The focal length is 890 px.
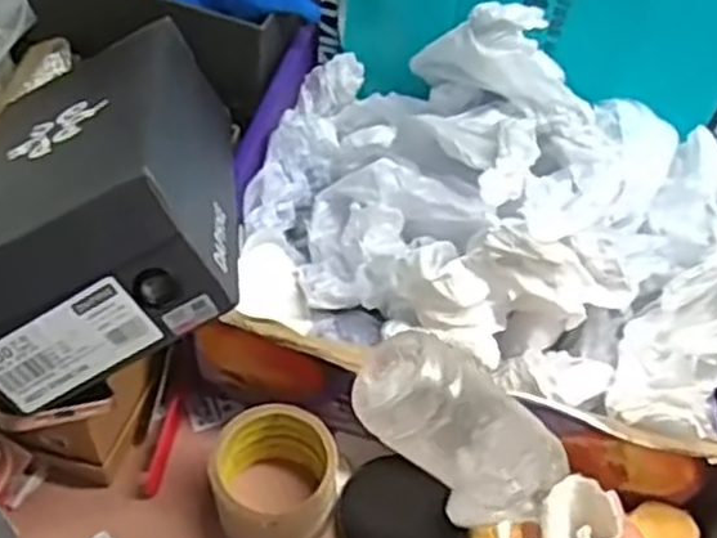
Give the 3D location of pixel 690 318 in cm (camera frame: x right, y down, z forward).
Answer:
(23.5, 3.5, 64.2)

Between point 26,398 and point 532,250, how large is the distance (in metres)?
0.32

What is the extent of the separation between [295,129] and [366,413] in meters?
0.29

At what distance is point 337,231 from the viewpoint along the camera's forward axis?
2.286 ft

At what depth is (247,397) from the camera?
72.3 centimetres

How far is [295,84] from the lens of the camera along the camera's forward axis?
30.12 inches

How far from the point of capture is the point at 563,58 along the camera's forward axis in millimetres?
704

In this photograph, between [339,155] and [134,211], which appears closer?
[134,211]

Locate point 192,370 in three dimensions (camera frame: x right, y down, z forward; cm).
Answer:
(-13.4, 8.1, 71.1)

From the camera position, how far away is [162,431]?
2.255ft

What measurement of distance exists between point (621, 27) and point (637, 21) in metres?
0.01

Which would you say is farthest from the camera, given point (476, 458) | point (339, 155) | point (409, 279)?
point (339, 155)

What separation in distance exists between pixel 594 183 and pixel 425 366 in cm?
31.6

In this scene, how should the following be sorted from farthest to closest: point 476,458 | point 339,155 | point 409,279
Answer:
point 339,155, point 409,279, point 476,458

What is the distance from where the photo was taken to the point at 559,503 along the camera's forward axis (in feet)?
1.55

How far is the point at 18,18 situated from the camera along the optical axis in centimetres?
71.4

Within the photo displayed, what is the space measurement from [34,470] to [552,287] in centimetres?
41.1

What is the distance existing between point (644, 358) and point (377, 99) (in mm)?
305

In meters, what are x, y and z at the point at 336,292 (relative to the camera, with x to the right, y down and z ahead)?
(-0.016, 0.017, 0.640)

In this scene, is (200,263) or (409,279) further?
(409,279)

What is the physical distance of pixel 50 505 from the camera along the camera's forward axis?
662 millimetres

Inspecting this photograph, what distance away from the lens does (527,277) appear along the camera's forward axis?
60.3cm

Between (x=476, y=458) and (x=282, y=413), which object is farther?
(x=282, y=413)
